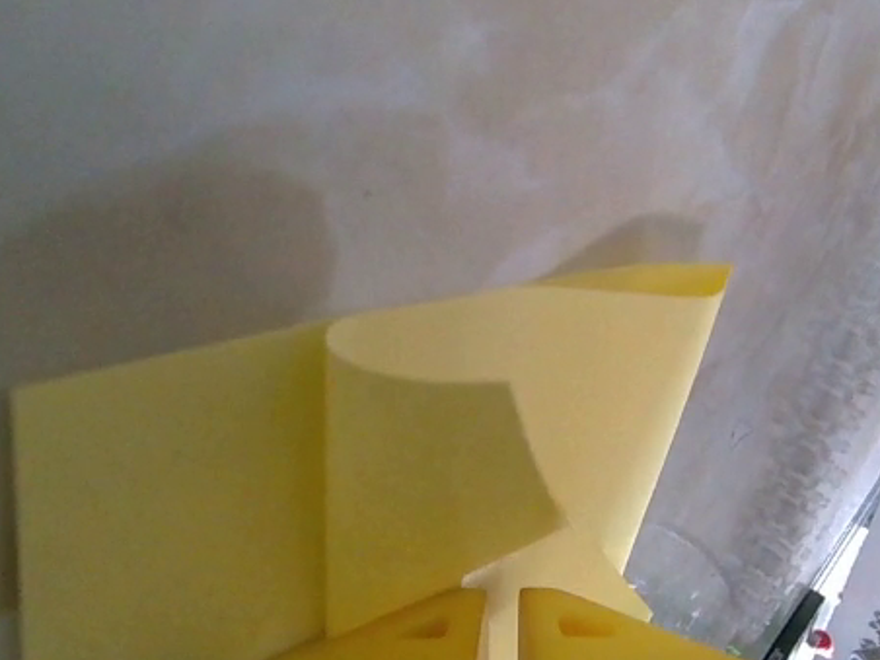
How far would my fingertips travel in a straight line to get to the sheet near (158, 514) in millimetres? Roughly is fine.

51mm

